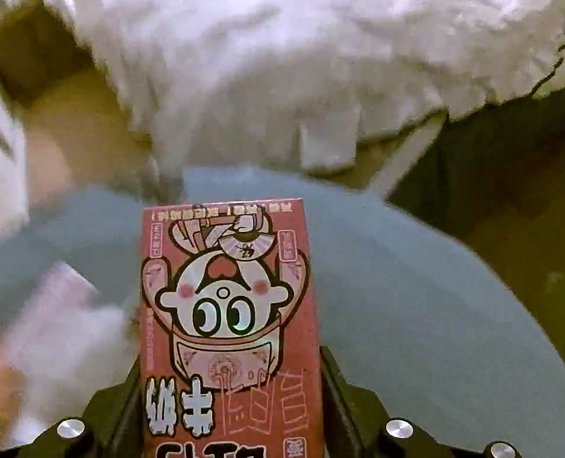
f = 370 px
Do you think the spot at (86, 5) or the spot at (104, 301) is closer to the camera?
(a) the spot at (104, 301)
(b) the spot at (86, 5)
(a)
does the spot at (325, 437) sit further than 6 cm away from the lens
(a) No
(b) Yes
(b)
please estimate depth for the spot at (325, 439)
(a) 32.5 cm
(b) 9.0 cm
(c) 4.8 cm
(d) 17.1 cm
(b)
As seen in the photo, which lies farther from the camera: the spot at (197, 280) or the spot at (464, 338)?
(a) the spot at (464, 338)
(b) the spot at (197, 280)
(a)
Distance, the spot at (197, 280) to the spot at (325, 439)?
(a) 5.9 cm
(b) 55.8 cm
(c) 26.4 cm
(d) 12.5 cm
(a)
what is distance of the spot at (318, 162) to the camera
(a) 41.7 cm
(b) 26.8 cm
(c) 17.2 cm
(a)
